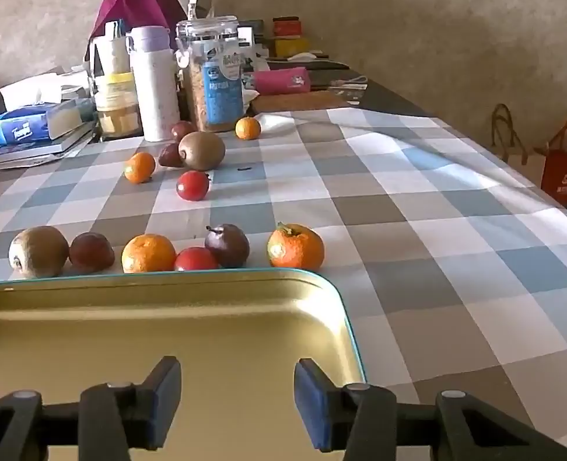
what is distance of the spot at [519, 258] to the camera 35 cm
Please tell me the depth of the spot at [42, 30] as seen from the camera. 154 cm
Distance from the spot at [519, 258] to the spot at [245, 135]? 43 cm
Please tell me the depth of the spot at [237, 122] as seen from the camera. 66 cm
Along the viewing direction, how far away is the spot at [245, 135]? 65 cm
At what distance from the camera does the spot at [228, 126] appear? 70 cm
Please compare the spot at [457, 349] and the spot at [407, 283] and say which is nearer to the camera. The spot at [457, 349]
